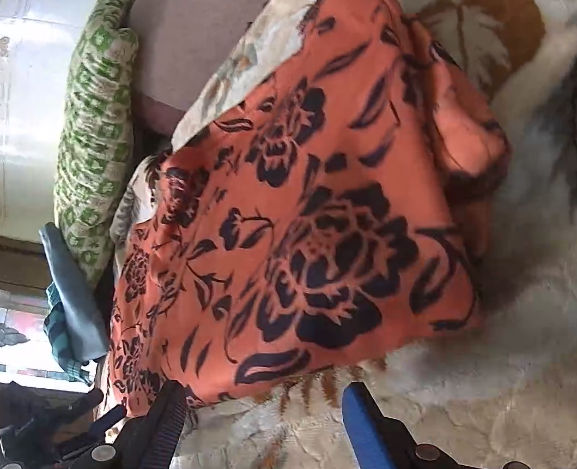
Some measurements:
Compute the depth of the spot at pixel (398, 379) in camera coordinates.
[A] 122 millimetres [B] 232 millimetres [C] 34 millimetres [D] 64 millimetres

[A]

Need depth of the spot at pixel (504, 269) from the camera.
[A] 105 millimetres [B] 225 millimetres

[A]

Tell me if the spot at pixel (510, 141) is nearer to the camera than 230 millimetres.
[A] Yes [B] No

[A]

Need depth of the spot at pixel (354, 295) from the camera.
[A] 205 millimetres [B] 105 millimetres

[B]

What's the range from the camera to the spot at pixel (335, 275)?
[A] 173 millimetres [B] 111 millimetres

[B]

